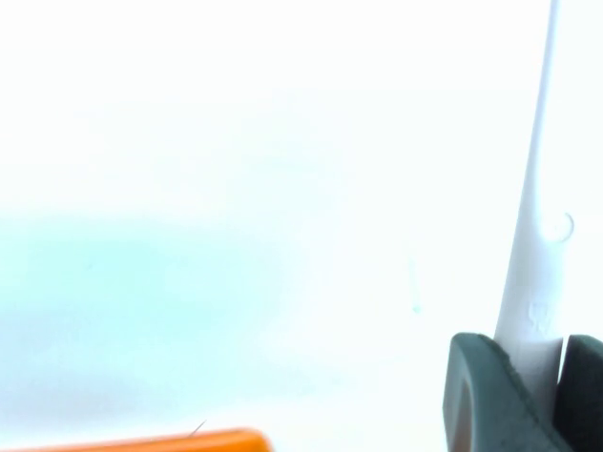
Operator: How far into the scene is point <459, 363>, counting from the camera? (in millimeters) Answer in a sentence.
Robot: Point <459, 363> is at a depth of 103 millimeters.
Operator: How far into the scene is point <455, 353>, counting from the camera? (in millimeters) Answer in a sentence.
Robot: Point <455, 353> is at a depth of 107 millimeters.
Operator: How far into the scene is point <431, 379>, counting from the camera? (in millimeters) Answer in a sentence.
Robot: Point <431, 379> is at a depth of 389 millimeters.
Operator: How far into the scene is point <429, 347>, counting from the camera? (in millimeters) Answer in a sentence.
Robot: Point <429, 347> is at a depth of 377 millimeters.
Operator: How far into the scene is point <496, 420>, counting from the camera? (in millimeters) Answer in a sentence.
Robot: Point <496, 420> is at a depth of 80 millimeters.
